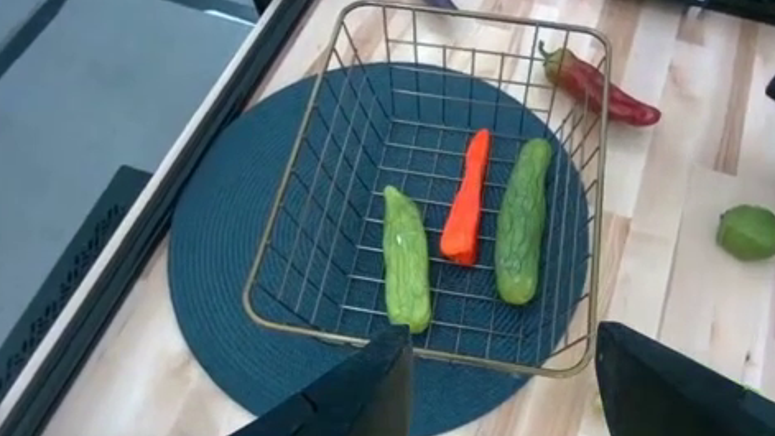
Q: If the robot turned its wrist camera as little as possible so that the cucumber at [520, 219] ended up dead centre, would it turn left or right?
A: right
Q: Someone sharing the camera's viewpoint is told to glance toward the cucumber. With 12 o'clock straight ahead, should they glance nearer 3 o'clock or 9 o'clock?
A: 3 o'clock
